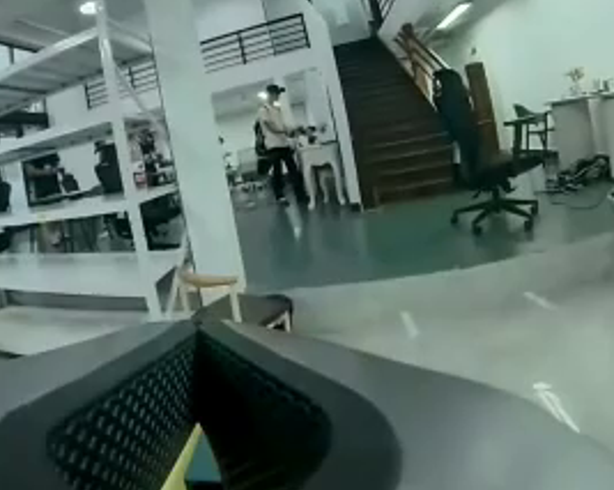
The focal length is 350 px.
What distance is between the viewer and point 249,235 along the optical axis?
325.9cm

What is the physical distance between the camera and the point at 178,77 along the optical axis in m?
1.641

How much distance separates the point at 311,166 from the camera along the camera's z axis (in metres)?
4.055

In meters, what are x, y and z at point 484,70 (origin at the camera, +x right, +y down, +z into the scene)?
(1.808, -1.558, 3.087)

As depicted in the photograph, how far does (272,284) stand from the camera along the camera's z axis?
2117mm

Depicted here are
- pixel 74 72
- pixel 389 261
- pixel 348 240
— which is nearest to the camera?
pixel 74 72

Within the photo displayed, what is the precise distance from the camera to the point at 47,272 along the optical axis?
175.7 cm

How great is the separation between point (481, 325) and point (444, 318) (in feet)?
0.675

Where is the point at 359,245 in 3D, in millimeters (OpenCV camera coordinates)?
(380, 5, 2620)

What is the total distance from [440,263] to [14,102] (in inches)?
115.84

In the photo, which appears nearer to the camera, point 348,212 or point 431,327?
point 431,327

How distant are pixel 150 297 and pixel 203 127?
0.939 m

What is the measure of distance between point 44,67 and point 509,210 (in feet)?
9.989

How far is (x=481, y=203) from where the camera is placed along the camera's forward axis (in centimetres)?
254.5

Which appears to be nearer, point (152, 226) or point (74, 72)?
point (74, 72)

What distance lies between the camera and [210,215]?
6.229ft

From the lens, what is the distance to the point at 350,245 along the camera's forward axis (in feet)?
8.654
